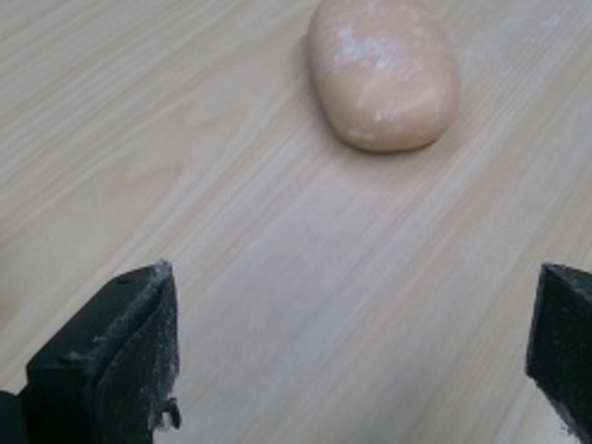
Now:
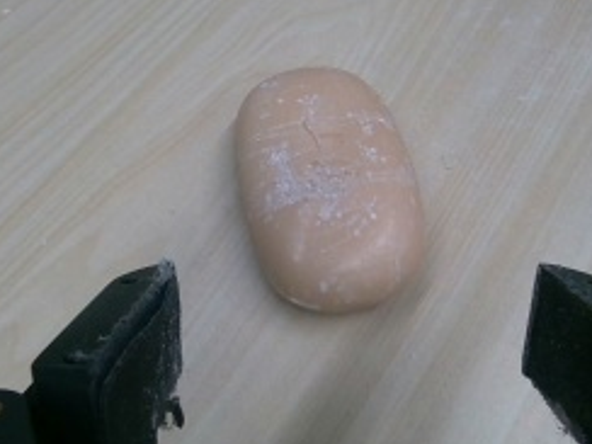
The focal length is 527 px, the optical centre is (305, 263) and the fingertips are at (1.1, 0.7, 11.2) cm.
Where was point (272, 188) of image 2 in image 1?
[340, 51]
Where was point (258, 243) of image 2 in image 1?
[325, 98]
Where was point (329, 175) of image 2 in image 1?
[385, 42]
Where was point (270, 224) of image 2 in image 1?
[337, 75]
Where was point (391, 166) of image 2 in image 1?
[434, 40]
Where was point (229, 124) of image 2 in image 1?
[302, 35]
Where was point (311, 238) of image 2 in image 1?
[369, 81]
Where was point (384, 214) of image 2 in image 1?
[428, 68]
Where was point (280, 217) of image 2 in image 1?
[345, 69]
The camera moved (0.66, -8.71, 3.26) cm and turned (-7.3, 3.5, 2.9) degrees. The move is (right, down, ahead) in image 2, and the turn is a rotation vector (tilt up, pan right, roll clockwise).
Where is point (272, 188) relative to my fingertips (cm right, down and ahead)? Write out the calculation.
Match in image 1: (340, 51)
Lens distortion: small
Without the rotation = (340, 51) rotated by (7.3, -3.5, -2.9) degrees = (296, -32)
Parallax in y = -32 − 188 = -220 px
Pixels from centre = -32 − 263 = -295 px
Depth = (focal length × move down − pixels from centre × move ahead) ÷ parallax = (527 × (-8.71) − (-295) × 3.26) ÷ (-220) = (-4590.17 − (-961.7)) ÷ (-220) = -3628.47 ÷ (-220) = 16.5 cm
Right of the camera = (x − centre x) × depth ÷ focal length = (272 − 305) × 16.5 ÷ 527 = -1.0 cm
Down from the camera = (y − centre y) × depth ÷ focal length = (188 − 263) × 16.5 ÷ 527 = -2.3 cm
Offset = (right, down, depth) − fingertips = (-1.0, -2.3, 16.5) − (1.1, 0.7, 11.2) = (-2.1, -3.0, 5.3) cm
Would the fingertips close on that exact spot? no
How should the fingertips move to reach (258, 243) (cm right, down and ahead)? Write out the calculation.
Match in image 1: (325, 98)
Lens distortion: small
Without the rotation = (325, 98) rotated by (7.3, -3.5, -2.9) degrees = (282, 21)
Parallax in y = 21 − 243 = -222 px
Pixels from centre = 21 − 263 = -242 px
Depth = (focal length × move down − pixels from centre × move ahead) ÷ parallax = (527 × (-8.71) − (-242) × 3.26) ÷ (-222) = (-4590.17 − (-788.92)) ÷ (-222) = -3801.25 ÷ (-222) = 17.1 cm
Right of the camera = (x − centre x) × depth ÷ focal length = (258 − 305) × 17.1 ÷ 527 = -1.5 cm
Down from the camera = (y − centre y) × depth ÷ focal length = (243 − 263) × 17.1 ÷ 527 = -0.6 cm
Offset = (right, down, depth) − fingertips = (-1.5, -0.6, 17.1) − (1.1, 0.7, 11.2) = (-2.6, -1.3, 5.9) cm
Would the fingertips close on that exact spot? no
